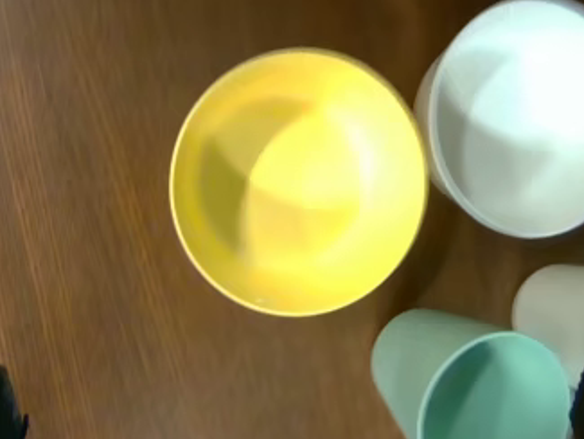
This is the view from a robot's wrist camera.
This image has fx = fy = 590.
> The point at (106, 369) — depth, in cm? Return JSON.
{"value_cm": 30.1}
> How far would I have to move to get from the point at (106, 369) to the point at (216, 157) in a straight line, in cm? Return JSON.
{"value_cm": 12.1}
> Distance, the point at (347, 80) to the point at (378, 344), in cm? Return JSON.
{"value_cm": 14.5}
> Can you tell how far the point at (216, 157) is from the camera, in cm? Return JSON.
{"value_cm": 29.9}
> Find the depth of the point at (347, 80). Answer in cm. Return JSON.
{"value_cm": 28.0}
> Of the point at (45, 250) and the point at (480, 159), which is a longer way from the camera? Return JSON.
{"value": "point at (480, 159)"}
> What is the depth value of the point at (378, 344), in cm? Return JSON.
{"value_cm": 32.5}
